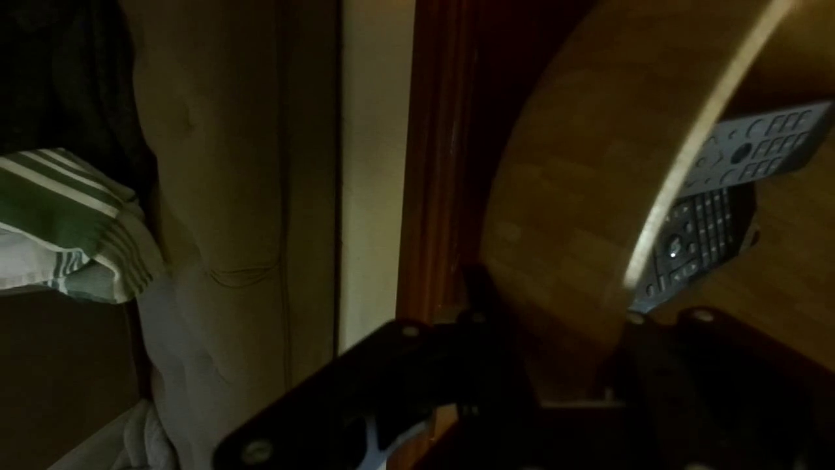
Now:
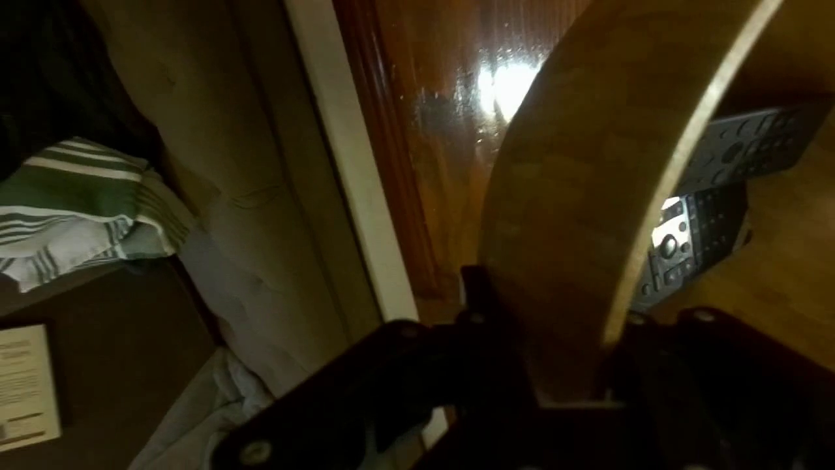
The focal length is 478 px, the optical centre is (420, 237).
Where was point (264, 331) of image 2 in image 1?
[197, 410]
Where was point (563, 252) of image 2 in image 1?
on the gripper
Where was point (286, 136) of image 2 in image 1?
[296, 218]
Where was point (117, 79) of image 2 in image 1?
[133, 100]
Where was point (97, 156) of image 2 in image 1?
[77, 176]
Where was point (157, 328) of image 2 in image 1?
[79, 364]
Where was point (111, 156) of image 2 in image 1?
[92, 180]
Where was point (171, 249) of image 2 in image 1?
[122, 297]
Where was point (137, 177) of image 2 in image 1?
[113, 212]
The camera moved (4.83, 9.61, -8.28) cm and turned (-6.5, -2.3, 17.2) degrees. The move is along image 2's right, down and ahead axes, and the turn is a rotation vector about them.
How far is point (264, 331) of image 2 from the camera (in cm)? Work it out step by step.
In image 1: (197, 410)
Lens distortion: small
Without the rotation = (197, 410) rotated by (6.5, 2.3, -17.2) degrees = (278, 401)
Disparity in y = 401 − 331 = 70 px
Pixels from centre = 401 − 237 = 164 px
Depth = (focal length × move down − pixels from centre × move ahead) ÷ disparity = (478 × 9.61 − 164 × (-8.28)) ÷ 70 = (4593.58 − (-1357.92)) ÷ 70 = 5951.5 ÷ 70 = 85.0 cm
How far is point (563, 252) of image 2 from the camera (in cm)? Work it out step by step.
In image 1: it moves with the camera, so can't triangulate
Estimated depth ≈ 11.8 cm
